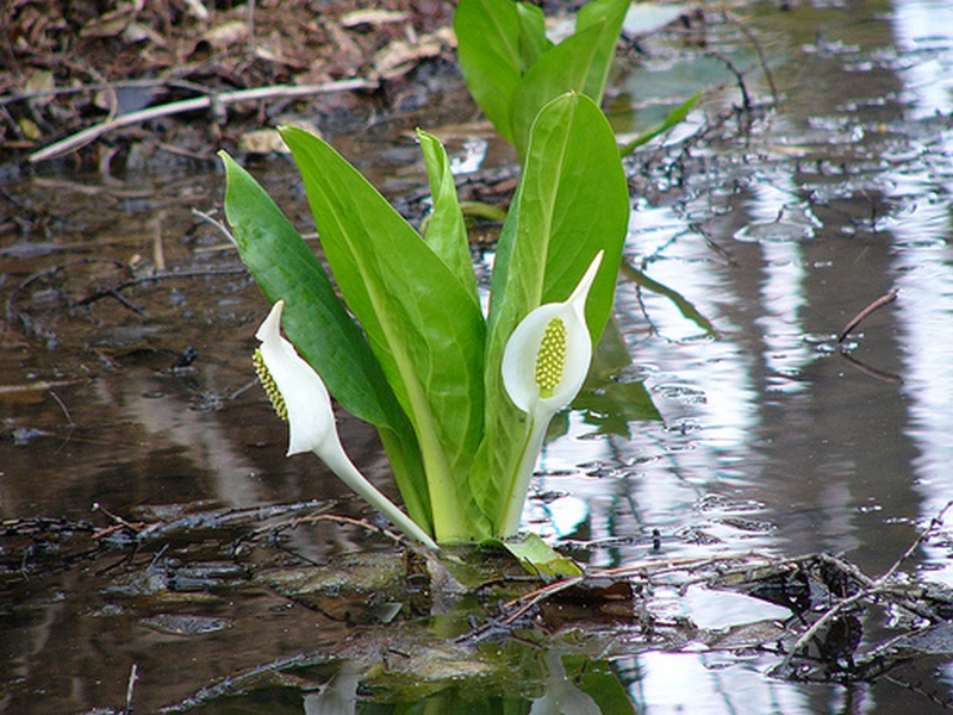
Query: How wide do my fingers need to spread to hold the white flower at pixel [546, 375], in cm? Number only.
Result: 5
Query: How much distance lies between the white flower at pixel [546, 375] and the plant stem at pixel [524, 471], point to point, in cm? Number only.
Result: 9
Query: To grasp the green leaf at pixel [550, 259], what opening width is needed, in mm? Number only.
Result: 80
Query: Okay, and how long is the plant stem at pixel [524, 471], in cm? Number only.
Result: 9
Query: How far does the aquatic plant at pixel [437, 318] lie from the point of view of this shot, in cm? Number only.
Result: 124
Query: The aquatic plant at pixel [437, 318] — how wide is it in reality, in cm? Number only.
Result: 31
